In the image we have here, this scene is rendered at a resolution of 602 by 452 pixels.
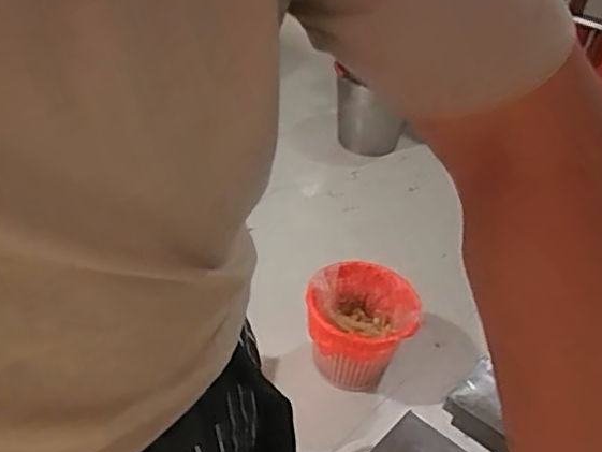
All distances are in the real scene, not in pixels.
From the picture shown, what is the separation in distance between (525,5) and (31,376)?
0.912 feet

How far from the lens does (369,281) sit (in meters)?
1.652

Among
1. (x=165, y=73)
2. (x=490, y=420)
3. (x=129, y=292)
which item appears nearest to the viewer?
(x=165, y=73)

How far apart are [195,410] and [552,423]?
0.636 ft

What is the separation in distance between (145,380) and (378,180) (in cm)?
198.4

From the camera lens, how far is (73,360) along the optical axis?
11.75 inches

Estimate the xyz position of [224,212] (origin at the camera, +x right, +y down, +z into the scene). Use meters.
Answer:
(-0.042, -0.008, 0.357)

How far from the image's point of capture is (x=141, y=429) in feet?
1.097

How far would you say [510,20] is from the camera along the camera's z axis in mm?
306

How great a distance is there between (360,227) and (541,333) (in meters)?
1.856

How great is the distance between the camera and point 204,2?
9.75 inches

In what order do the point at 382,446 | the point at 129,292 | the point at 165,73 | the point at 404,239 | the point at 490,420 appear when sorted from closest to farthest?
the point at 165,73, the point at 129,292, the point at 382,446, the point at 490,420, the point at 404,239

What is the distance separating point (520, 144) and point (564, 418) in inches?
5.08

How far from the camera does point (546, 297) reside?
1.031ft

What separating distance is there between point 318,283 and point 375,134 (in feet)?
2.963

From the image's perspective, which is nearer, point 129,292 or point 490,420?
point 129,292

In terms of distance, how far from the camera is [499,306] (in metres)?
0.334

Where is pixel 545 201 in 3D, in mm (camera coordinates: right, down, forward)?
(115, -11, 320)

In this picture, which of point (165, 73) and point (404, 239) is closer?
point (165, 73)

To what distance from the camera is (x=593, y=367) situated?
0.297 metres

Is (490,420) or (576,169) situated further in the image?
(490,420)

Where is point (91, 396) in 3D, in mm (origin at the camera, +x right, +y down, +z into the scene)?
(-103, 84, 307)

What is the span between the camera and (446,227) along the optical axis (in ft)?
6.877
